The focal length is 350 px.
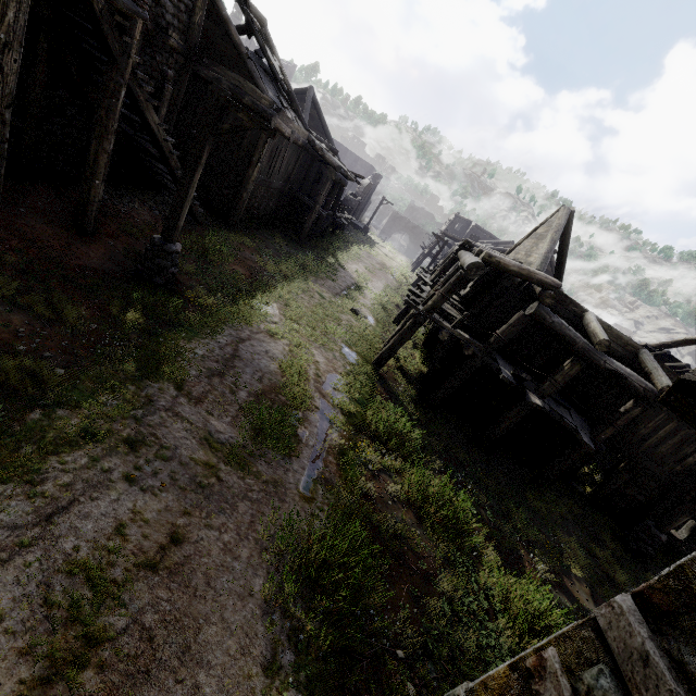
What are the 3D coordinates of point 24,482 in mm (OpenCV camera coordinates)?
(-3572, 1483, 3842)

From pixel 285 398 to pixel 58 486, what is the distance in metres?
4.33

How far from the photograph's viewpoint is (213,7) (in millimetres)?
13734

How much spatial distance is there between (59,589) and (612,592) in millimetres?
12979

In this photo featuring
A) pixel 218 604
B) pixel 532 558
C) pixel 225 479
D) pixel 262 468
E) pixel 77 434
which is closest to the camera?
pixel 218 604

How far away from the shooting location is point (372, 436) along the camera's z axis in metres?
9.26

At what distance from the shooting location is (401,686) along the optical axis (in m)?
4.38

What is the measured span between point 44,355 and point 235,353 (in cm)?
346

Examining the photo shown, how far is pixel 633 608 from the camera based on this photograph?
9.42ft

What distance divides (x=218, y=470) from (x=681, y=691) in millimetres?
5251

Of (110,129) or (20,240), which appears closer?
(20,240)

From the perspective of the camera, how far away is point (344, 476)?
6965mm

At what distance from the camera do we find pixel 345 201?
32.5 m

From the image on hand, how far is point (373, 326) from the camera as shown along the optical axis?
53.3 feet

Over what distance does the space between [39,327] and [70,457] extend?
9.64ft

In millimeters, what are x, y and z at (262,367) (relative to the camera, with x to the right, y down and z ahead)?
(-2068, 461, 8430)

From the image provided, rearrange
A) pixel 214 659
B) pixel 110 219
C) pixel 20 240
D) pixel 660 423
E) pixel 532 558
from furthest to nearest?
pixel 660 423 > pixel 110 219 > pixel 532 558 > pixel 20 240 > pixel 214 659

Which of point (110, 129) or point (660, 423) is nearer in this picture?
point (110, 129)

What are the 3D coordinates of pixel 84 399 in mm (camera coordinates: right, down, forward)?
(-3905, 765, 5152)

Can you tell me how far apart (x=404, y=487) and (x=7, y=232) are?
10.2 metres

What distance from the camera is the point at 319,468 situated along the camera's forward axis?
21.9 ft

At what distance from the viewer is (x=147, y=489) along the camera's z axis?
4.52 m

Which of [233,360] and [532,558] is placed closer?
[233,360]
